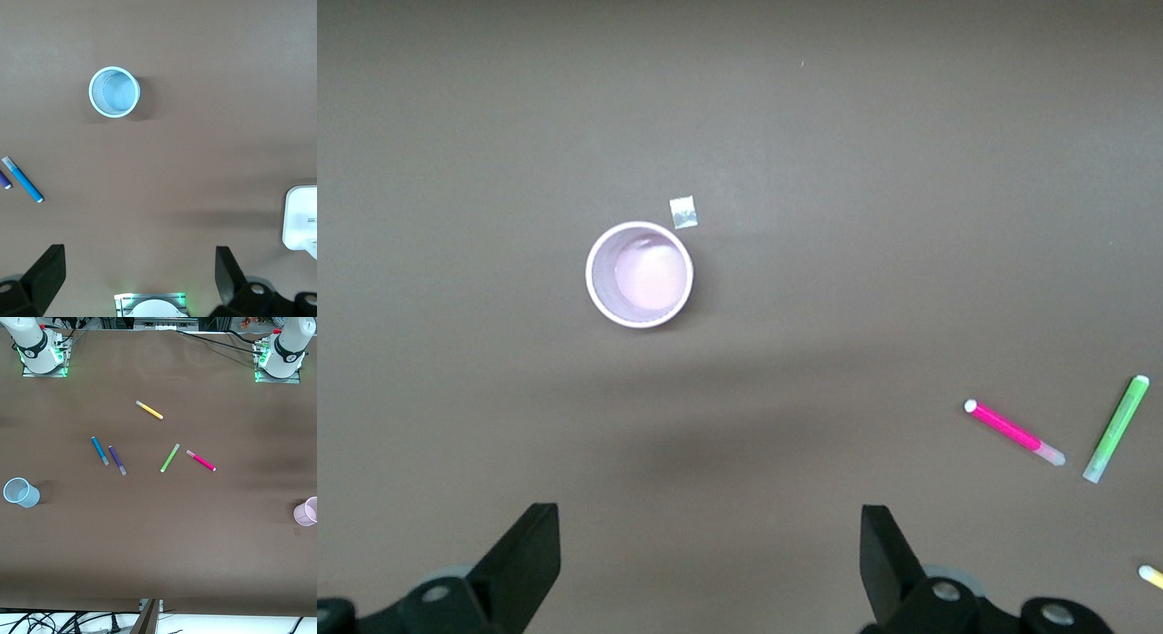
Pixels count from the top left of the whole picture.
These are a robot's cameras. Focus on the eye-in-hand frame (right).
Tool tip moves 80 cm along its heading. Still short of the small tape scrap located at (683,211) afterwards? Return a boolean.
False
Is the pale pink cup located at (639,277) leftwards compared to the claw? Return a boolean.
True
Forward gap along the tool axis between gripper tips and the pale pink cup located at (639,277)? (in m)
0.370 m.
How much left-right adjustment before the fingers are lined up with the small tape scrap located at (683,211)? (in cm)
5.3 cm left.
